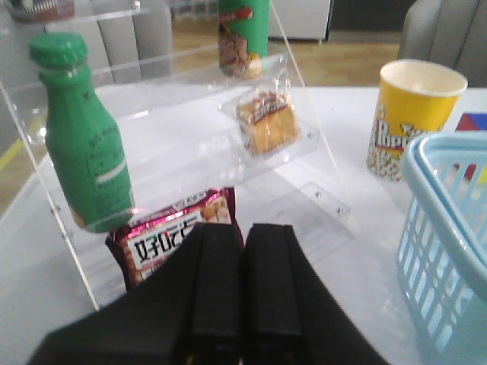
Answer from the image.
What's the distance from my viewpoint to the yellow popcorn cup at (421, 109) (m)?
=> 0.529 metres
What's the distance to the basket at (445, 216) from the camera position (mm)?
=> 310 millimetres
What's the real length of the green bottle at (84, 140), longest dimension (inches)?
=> 7.6 inches
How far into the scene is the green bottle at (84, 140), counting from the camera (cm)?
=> 33.2 centimetres
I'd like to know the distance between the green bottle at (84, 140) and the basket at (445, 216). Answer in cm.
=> 31.5 centimetres
